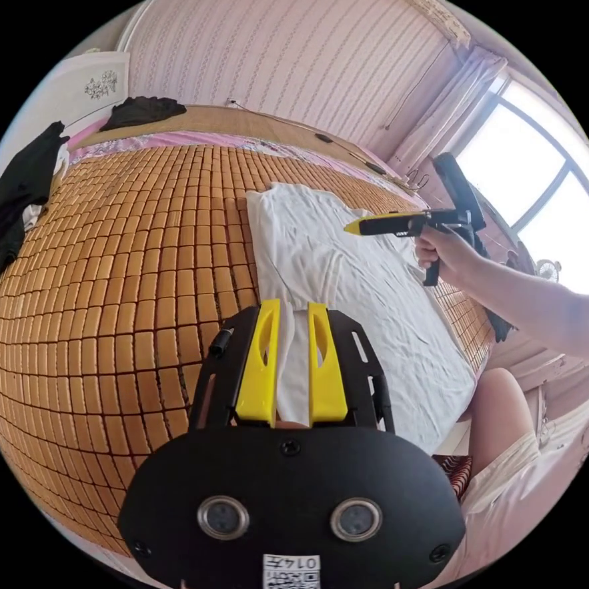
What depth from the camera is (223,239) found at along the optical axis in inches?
10.87

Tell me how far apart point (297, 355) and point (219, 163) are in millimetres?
498

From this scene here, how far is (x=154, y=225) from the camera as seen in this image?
0.24m

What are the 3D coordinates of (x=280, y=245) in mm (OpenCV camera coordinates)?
(-23, -81, 307)

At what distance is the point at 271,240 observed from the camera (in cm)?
30.2

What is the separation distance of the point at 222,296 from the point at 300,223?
0.738 ft

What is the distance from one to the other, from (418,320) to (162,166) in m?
0.70

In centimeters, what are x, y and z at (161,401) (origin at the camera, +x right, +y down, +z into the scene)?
(-13.5, 10.6, 14.1)

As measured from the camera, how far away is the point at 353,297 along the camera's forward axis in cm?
30.5

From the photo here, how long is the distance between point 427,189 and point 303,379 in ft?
7.70

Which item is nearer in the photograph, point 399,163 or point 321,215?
point 321,215

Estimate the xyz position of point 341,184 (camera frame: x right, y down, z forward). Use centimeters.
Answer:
(16.7, -39.7, 60.0)

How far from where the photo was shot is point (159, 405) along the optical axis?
0.14 meters

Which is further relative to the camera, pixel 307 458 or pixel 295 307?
pixel 295 307

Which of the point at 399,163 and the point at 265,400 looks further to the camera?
the point at 399,163

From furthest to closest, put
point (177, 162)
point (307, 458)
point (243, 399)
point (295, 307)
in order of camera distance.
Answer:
point (177, 162) → point (295, 307) → point (243, 399) → point (307, 458)

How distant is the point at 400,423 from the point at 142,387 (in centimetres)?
33.7

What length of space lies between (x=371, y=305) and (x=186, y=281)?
0.29 metres

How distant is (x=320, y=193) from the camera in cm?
46.4

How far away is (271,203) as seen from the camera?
1.189ft

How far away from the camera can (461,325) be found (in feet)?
1.43

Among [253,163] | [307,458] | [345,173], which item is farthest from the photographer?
[345,173]

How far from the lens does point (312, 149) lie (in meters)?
0.79
